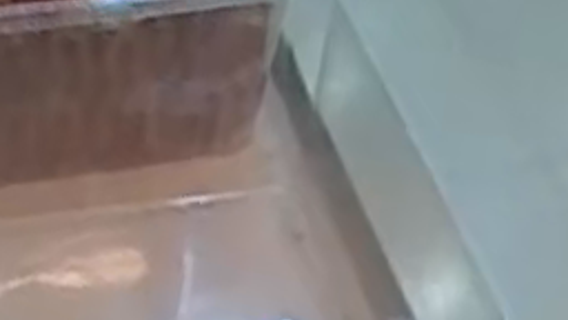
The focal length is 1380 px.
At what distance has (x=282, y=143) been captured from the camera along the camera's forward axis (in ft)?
2.96

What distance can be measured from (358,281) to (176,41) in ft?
0.60

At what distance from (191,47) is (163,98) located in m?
0.05

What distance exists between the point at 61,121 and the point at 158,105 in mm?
76

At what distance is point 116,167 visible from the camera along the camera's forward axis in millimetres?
910

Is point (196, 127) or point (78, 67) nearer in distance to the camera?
point (78, 67)

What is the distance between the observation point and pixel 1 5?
0.77 meters

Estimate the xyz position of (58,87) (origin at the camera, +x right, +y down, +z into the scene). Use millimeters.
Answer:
(-138, -45, 841)

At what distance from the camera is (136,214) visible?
2.798 ft

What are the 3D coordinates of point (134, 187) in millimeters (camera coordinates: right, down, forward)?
(-96, 18, 883)

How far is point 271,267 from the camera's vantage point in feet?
2.69

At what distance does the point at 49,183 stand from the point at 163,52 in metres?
0.11

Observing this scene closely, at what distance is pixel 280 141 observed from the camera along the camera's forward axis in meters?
0.90

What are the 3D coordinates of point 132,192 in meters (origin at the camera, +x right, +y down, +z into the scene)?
(-0.097, 0.021, 0.878)

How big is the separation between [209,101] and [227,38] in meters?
0.06

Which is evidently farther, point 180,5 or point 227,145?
point 227,145

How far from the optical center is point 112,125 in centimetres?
88.6

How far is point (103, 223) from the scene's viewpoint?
0.84 meters

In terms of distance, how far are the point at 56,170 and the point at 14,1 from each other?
0.17 metres

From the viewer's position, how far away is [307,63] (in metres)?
2.47
